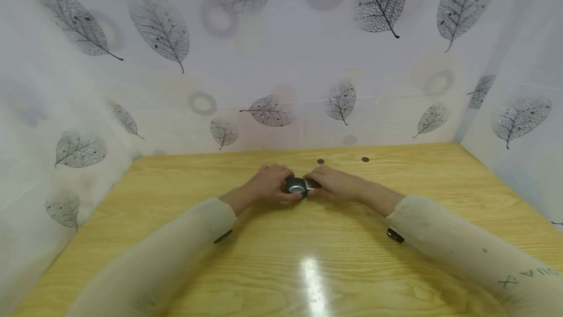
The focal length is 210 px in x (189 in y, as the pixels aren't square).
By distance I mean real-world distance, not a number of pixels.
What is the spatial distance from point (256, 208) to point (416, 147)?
499mm

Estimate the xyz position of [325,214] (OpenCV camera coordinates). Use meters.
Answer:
(0.096, 0.137, 0.462)

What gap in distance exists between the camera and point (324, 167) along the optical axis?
0.477 meters

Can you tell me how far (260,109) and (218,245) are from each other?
0.366 metres

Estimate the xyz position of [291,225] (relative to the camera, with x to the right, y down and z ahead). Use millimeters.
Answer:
(19, 158, 445)

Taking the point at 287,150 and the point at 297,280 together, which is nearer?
the point at 297,280

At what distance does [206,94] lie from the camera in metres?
0.512

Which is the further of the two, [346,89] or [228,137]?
[228,137]

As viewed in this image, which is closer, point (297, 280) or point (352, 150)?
point (297, 280)

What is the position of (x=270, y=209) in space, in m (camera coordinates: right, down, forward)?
(-0.027, 0.130, 0.480)

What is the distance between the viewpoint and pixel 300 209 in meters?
0.475

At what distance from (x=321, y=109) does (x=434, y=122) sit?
1.062 feet

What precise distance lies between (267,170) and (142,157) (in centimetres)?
44.0

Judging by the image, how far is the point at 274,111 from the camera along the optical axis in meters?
0.550

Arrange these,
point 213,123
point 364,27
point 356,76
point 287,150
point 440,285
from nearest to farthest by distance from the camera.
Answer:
1. point 440,285
2. point 364,27
3. point 356,76
4. point 213,123
5. point 287,150

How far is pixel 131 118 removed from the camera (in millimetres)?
549

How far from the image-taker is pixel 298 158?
60.9cm

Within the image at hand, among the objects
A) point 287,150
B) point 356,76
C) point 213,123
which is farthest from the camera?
point 287,150

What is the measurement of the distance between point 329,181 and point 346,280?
0.638 ft

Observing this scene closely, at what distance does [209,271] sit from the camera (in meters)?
0.378

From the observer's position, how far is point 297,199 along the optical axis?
47.2 centimetres

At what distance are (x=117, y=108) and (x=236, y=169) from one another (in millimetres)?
342

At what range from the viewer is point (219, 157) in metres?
0.623
